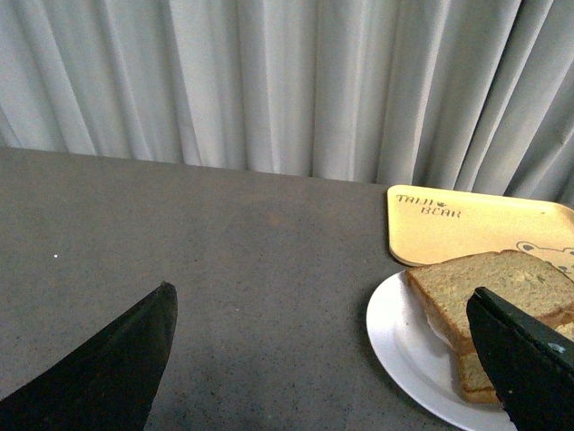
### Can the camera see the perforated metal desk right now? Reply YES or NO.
NO.

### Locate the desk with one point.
<225, 252>

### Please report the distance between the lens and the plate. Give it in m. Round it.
0.38 metres.

